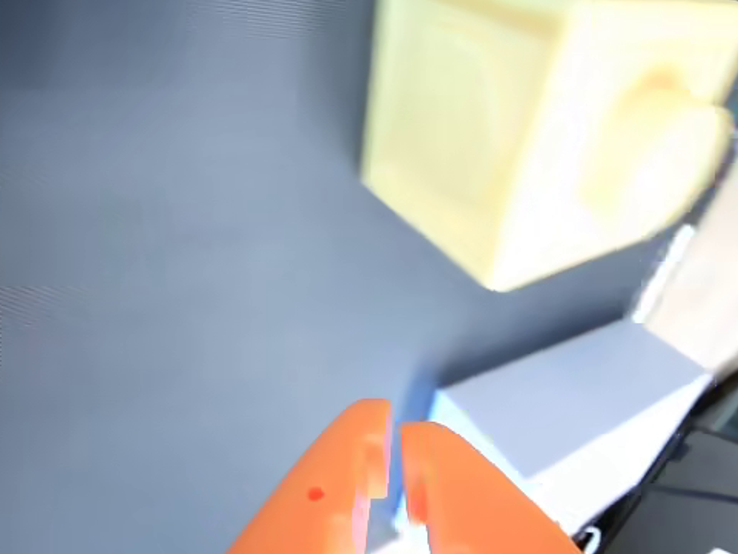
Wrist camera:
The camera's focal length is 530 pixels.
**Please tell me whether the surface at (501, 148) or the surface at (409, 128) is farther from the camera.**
The surface at (409, 128).

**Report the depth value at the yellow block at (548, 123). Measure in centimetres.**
13.0 cm.

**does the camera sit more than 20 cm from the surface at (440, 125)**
No.

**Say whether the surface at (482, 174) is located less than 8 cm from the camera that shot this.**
No.

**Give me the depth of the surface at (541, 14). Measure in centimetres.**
12.2 cm.

